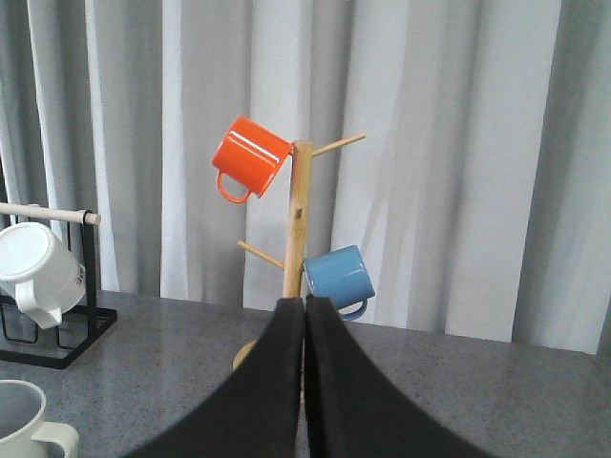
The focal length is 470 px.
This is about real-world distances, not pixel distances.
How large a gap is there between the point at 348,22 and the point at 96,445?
0.570m

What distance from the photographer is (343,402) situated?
70mm

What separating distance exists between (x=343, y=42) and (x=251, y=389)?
62.3 cm

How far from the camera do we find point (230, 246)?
2.455 feet

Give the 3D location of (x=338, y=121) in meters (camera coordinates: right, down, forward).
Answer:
(0.051, -0.136, 0.664)

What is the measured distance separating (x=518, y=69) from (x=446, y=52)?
90 mm

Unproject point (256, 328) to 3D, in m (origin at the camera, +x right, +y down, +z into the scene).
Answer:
(-0.067, 0.163, 0.692)

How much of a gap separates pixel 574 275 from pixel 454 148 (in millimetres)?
239

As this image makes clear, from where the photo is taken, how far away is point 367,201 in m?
0.669

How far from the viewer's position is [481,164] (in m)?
0.629

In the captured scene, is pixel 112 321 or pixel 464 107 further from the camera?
pixel 112 321

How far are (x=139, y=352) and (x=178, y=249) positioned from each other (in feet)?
0.588

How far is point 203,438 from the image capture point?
0.059m

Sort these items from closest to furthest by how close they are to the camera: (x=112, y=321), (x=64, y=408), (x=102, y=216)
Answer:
(x=64, y=408) < (x=112, y=321) < (x=102, y=216)

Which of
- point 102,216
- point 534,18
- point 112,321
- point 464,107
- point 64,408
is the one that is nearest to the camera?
point 64,408

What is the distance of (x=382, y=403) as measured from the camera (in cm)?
7.0

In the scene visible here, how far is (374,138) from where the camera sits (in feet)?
2.102

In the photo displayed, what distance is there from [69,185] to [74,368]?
0.328m

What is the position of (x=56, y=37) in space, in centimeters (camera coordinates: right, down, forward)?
(-36.5, -26.8, 70.6)

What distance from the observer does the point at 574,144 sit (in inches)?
24.08

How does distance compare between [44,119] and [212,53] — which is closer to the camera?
[212,53]

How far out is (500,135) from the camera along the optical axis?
0.613 metres

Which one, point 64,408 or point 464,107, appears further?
point 464,107
